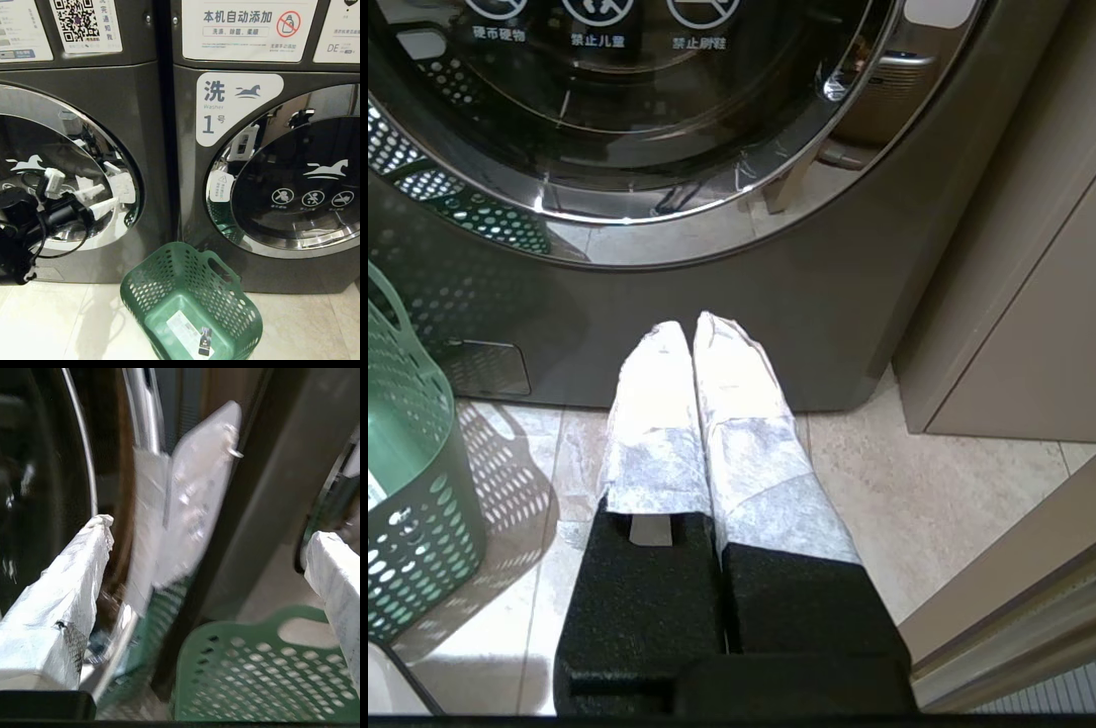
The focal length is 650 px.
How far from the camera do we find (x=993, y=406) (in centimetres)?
85.3

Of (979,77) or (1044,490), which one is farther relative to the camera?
(1044,490)

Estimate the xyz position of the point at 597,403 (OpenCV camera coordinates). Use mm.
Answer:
(-179, 52, 863)

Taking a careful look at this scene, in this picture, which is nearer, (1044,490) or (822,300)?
(822,300)

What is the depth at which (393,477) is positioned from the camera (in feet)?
2.561

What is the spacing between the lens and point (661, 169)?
567mm

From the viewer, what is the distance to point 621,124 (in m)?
0.533

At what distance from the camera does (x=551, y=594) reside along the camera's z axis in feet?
2.404

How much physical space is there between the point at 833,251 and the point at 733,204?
124mm

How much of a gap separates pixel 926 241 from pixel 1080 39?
19.3 cm

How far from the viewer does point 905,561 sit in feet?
2.641

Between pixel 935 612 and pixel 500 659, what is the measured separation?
1.471ft

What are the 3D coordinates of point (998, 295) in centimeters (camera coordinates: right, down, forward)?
(26.3, -6.9, 69.9)

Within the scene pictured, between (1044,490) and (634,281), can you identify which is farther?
(1044,490)

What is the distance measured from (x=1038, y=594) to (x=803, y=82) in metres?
0.388

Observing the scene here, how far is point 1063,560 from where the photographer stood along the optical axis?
38.9cm

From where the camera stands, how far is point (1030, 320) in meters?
0.723

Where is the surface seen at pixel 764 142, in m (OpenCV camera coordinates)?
(0.025, -0.184, 0.552)

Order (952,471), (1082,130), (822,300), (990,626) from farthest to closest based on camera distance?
(952,471), (822,300), (1082,130), (990,626)

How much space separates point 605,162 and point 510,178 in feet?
0.279

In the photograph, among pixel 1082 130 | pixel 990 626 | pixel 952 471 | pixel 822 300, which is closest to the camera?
pixel 990 626

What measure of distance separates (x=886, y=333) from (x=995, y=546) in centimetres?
34.1

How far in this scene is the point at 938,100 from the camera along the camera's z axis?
1.749ft
